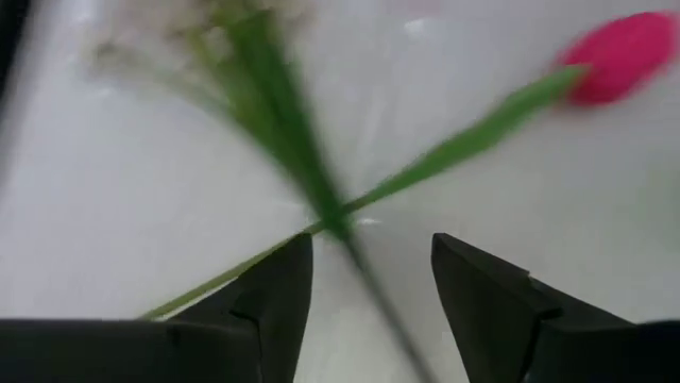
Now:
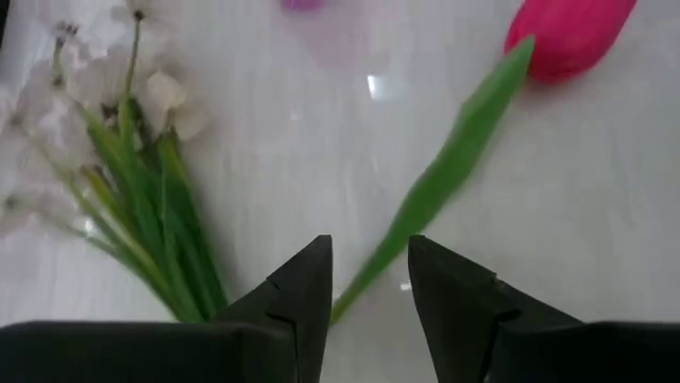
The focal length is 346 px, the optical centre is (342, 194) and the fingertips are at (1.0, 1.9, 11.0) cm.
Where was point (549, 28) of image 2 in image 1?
[597, 62]
